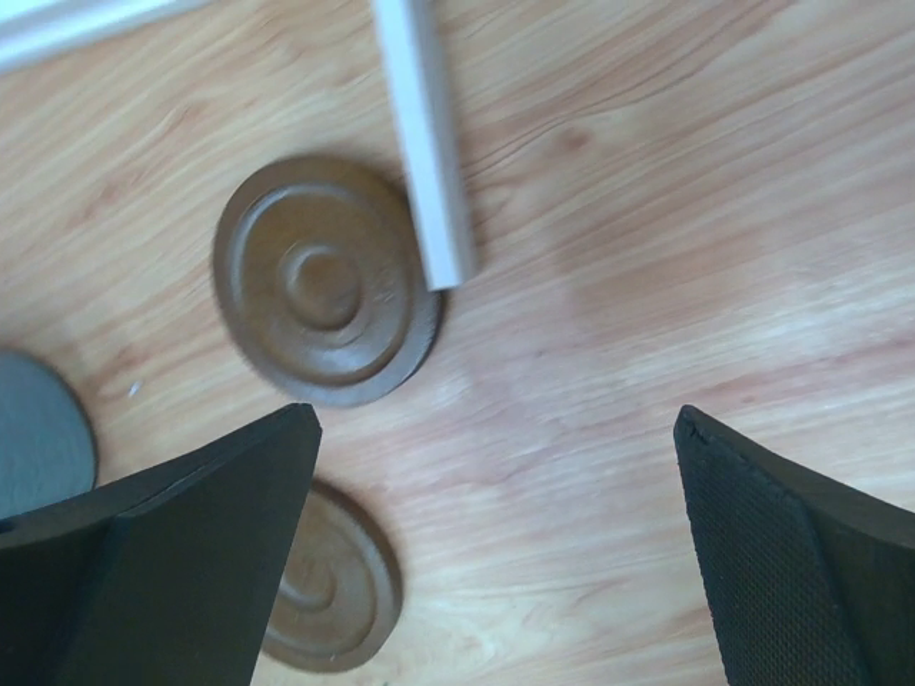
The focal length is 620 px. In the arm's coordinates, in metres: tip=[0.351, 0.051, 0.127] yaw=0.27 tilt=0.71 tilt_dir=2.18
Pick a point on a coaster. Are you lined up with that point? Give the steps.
Coaster: pixel (330, 307)
Going straight down, the gripper lands at: (573, 336)
Offset right in the picture ≈ -0.107 m
Offset up in the picture ≈ 0.009 m
Picture right, in the arm's axes = (cos(yaw), sin(yaw)) = (cos(0.27), sin(0.27)) = (0.964, 0.267)
Picture up, in the arm's axes = (-sin(yaw), cos(yaw)) = (-0.267, 0.964)
Move = offset right × picture right + offset up × picture up = -0.107 × (0.964, 0.267) + 0.009 × (-0.267, 0.964) = (-0.106, -0.020) m
Target = tip + move = (0.351, 0.051) + (-0.106, -0.020) = (0.245, 0.031) m
Distance to move = √((-0.106)² + (-0.020)²) = 0.108 m
Lined up (within 0.02 m)? 0.108 ≥ 0.02, so no
